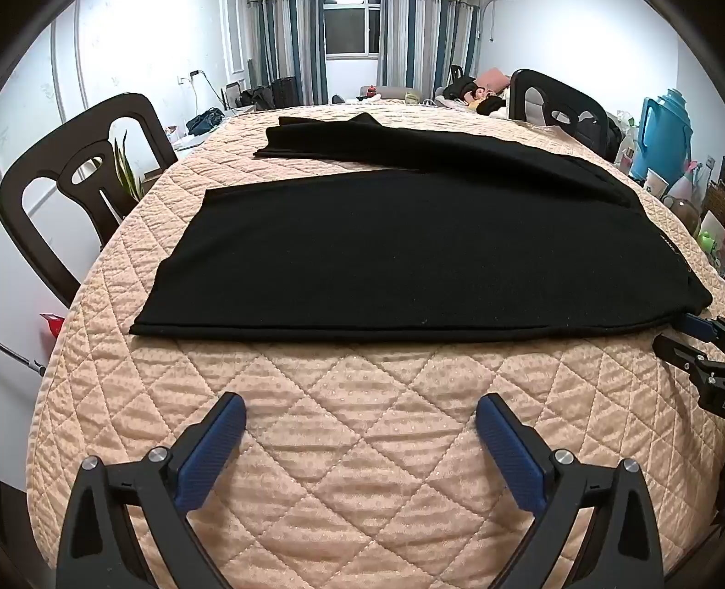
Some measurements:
Is it the quilted table cover at (364, 434) or the black pants at (410, 254) that's closer to the camera? The quilted table cover
The point at (124, 327) — depth? 12.8 centimetres
How much is the distance from the point at (280, 396) to the quilted table cover at (364, 434)? 3.8 centimetres
The black pants at (410, 254) is how far from the point at (554, 248)? 11.5 centimetres
Which would the camera see as farther away: the point at (377, 275) or the point at (280, 396)? The point at (377, 275)
Give the depth of the point at (387, 147) relative to the camera. 24.6 centimetres
Which one is farther, camera-wise: the point at (554, 248) or the point at (323, 185)? The point at (323, 185)
